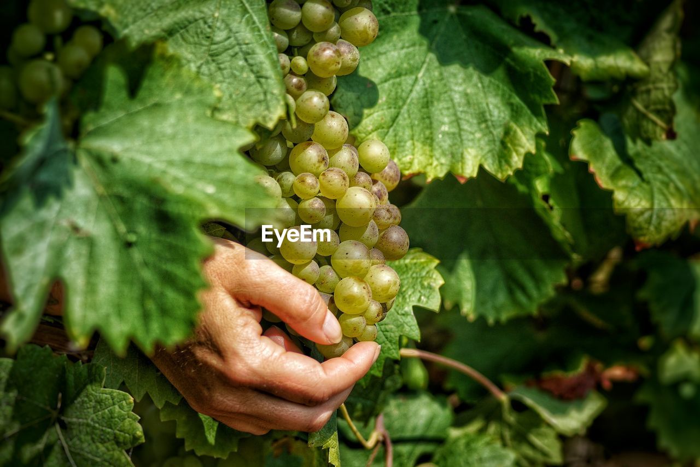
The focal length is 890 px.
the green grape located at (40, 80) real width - 0.015m
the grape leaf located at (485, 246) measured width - 0.094m
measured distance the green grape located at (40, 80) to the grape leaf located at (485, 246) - 0.288m
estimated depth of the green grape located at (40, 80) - 0.299m
